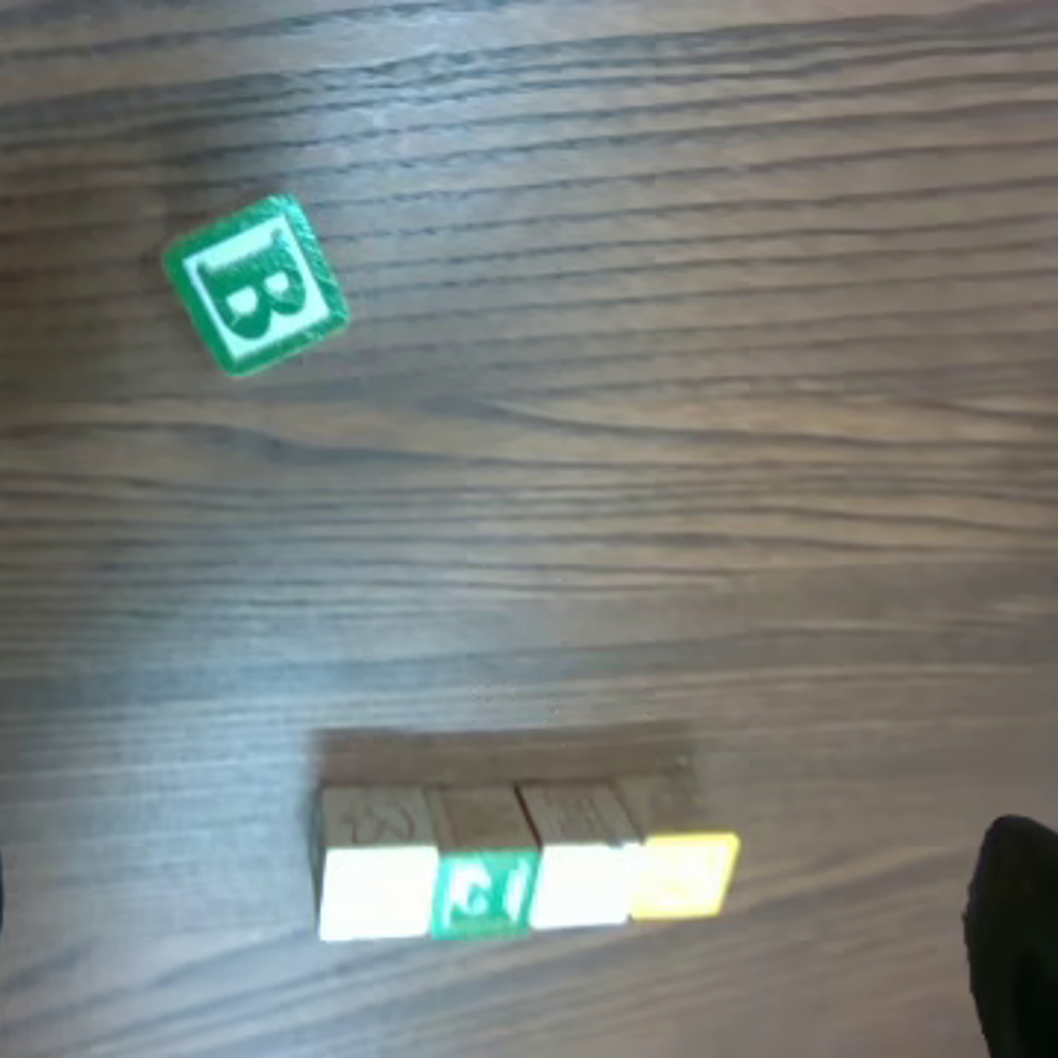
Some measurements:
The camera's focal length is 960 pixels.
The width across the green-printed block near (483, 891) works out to 2.8 cm.
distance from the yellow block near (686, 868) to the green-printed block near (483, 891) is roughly 6.2 cm
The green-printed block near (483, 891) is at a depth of 26.6 cm.
